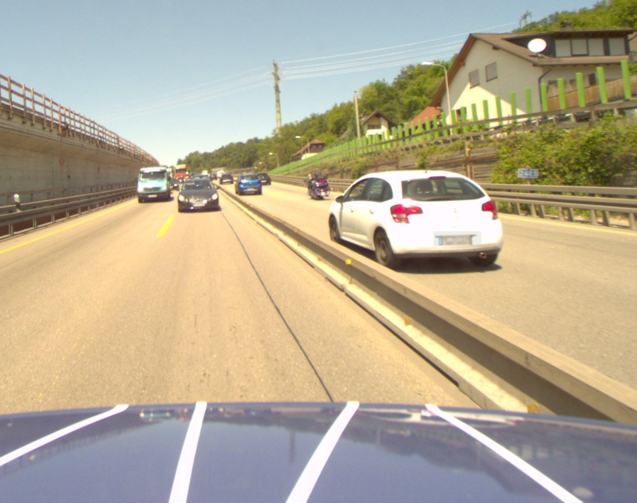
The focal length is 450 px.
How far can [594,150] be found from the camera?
14698mm

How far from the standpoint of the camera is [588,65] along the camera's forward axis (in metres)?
34.4

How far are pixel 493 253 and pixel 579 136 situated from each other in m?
11.6

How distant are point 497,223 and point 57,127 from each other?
2449 centimetres

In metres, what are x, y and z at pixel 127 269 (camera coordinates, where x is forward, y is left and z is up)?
(7.74, 3.50, -0.39)

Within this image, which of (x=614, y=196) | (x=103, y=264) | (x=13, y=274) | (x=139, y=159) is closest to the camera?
(x=13, y=274)

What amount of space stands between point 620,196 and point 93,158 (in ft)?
108

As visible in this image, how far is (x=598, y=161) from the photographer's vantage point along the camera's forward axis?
14.6 m

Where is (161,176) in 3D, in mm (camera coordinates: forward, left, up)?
(27662, 10391, 4747)

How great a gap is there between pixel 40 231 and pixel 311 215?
995 centimetres

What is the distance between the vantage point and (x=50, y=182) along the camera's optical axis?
23820 millimetres

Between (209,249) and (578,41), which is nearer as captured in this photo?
(209,249)

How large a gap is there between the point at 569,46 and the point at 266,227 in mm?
31965

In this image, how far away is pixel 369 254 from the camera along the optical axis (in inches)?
306

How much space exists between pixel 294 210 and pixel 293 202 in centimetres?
506

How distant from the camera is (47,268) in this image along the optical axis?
7692 millimetres

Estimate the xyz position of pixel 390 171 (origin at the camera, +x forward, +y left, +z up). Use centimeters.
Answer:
(2699, -370, 464)

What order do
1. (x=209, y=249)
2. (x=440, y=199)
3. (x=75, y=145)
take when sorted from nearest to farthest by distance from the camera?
(x=440, y=199)
(x=209, y=249)
(x=75, y=145)

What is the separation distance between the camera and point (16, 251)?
31.6 ft

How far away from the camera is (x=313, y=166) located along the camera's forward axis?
43.4m

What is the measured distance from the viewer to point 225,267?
8.15m

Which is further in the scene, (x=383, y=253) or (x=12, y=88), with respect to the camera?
(x=12, y=88)

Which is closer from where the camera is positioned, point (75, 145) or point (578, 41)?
point (75, 145)
